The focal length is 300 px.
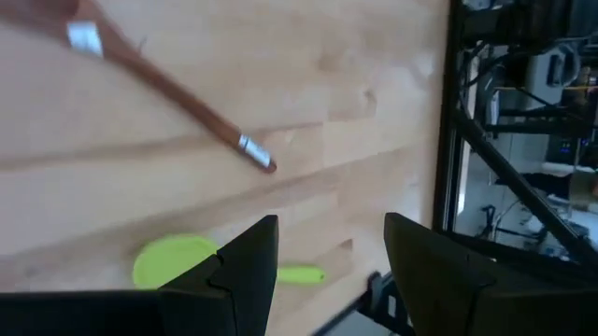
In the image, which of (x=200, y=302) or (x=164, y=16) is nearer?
(x=200, y=302)

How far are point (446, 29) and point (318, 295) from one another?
0.433 m

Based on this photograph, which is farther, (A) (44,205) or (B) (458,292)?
(A) (44,205)

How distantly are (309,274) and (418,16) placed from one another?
1.160 ft

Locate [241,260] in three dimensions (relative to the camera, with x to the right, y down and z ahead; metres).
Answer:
(-0.014, 0.021, 0.070)

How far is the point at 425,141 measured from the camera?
0.470 meters

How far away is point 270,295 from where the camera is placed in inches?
3.56

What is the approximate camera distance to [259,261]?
7.7 cm

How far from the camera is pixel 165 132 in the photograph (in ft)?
0.609

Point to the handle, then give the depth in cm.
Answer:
(177, 93), 18.4 cm

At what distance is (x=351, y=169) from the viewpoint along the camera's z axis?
338 millimetres

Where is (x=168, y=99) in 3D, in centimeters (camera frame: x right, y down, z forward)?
(-8.1, -4.4, 18.4)

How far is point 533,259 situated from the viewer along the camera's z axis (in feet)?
1.488

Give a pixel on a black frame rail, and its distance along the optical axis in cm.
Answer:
(447,111), 49.7 cm

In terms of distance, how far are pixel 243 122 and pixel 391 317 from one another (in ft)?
1.893

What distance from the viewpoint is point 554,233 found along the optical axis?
42.8 cm

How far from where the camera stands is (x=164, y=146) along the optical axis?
0.186m

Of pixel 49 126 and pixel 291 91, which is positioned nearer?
pixel 49 126

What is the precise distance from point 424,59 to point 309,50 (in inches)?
9.47
